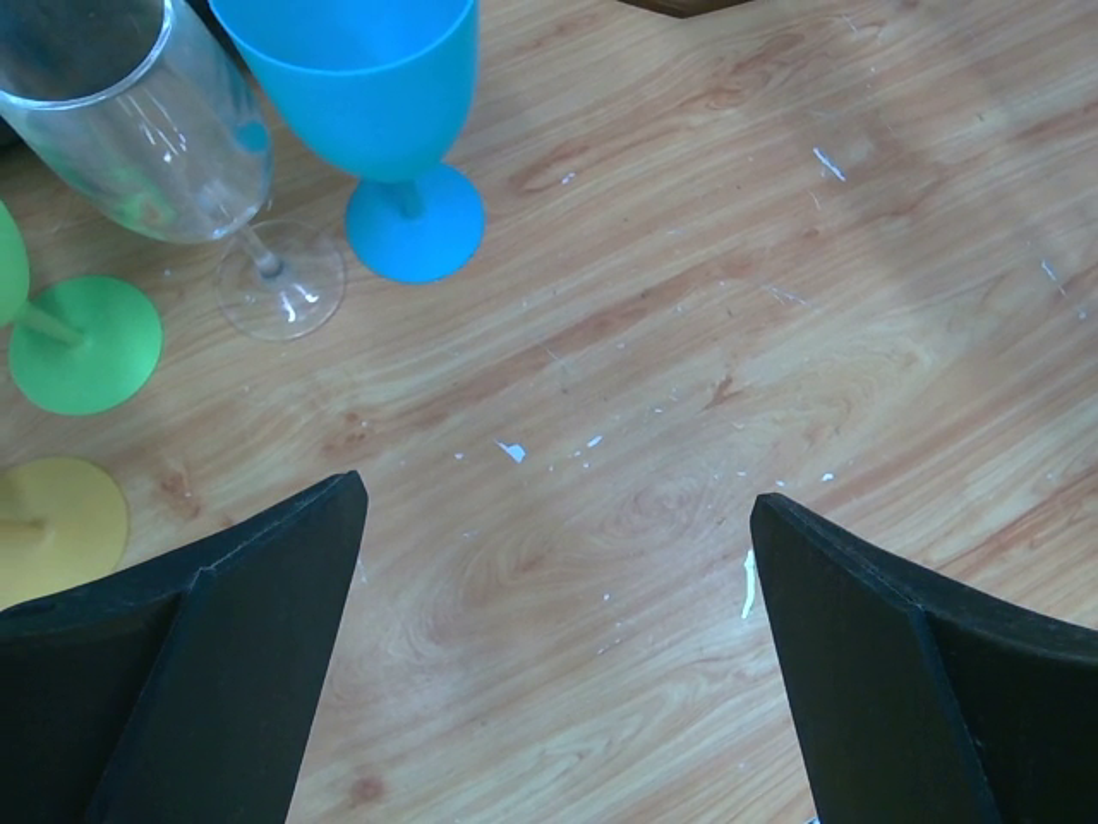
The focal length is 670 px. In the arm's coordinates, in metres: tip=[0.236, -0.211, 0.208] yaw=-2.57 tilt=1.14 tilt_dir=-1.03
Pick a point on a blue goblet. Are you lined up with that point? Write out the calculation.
Blue goblet: at (371, 78)
Spot straight below the gripper: (535, 556)
Gap right in the picture ≈ -0.059 m
Gap up in the picture ≈ 0.131 m
Picture right, in the arm's axes = (cos(yaw), sin(yaw)) = (cos(-2.57), sin(-2.57)) = (-0.841, -0.541)
Picture up, in the arm's axes = (-sin(yaw), cos(yaw)) = (0.541, -0.841)
Move = gap right × picture right + gap up × picture up = -0.059 × (-0.841, -0.541) + 0.131 × (0.541, -0.841) = (0.120, -0.078) m
Target = tip + move = (0.236, -0.211) + (0.120, -0.078) = (0.356, -0.289) m
Distance to move = √(0.120² + (-0.078)²) = 0.143 m
Lined up (within 0.02 m)? 0.143 ≥ 0.02, so no
